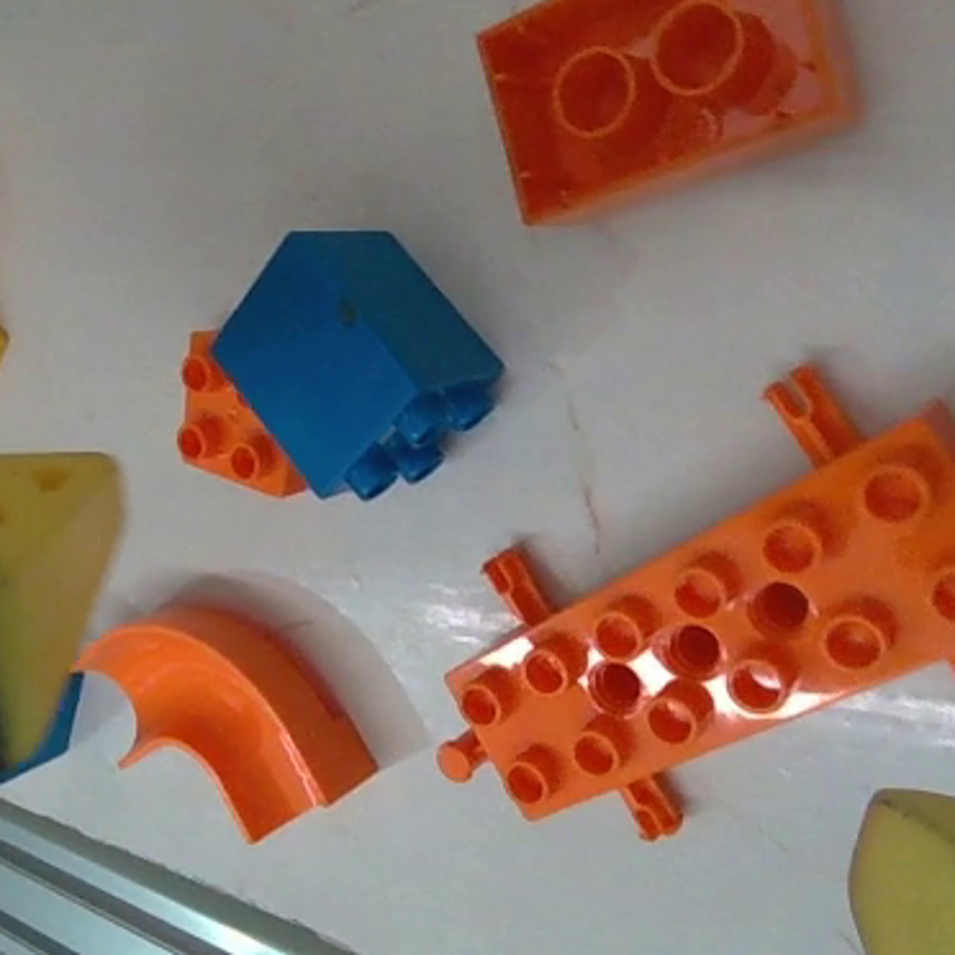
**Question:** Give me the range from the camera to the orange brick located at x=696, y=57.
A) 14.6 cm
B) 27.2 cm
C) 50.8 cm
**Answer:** A)

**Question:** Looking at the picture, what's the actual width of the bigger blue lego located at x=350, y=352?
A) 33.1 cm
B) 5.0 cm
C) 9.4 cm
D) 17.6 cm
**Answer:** B)

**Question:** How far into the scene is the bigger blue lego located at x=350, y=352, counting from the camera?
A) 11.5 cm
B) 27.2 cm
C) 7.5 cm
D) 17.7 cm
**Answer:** D)

